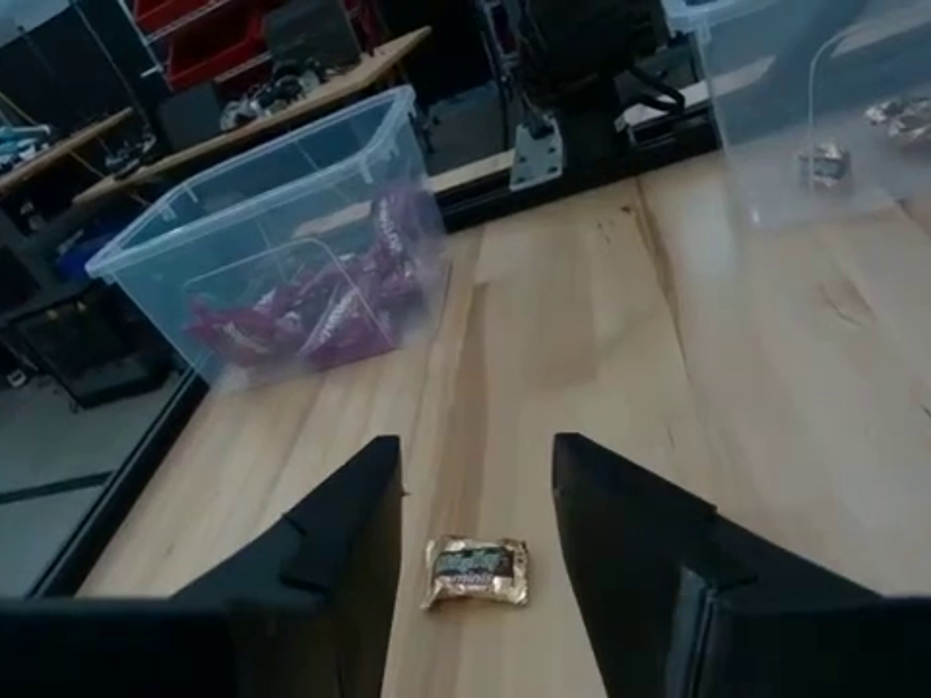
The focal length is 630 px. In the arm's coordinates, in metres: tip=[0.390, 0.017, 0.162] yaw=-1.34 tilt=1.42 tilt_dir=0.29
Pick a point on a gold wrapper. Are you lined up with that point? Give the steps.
Gold wrapper: pixel (478, 569)
Spot straight below the gripper: below the image
Offset right in the image ≈ -0.037 m
Offset up in the image ≈ 0.110 m
Image right, in the arm's axes = (cos(yaw), sin(yaw)) = (cos(-1.34), sin(-1.34)) = (0.229, -0.973)
Image up, in the arm's axes = (-sin(yaw), cos(yaw)) = (0.973, 0.229)
Move = offset right · image right + offset up · image up = -0.037 · (0.229, -0.973) + 0.110 · (0.973, 0.229) = (0.099, 0.061) m
Target = tip + move = (0.390, 0.017) + (0.099, 0.061) = (0.489, 0.078) m
Length of the move = √(0.099² + 0.061²) = 0.116 m
Lined up (within 0.02 m)? 0.116 ≥ 0.02, so no
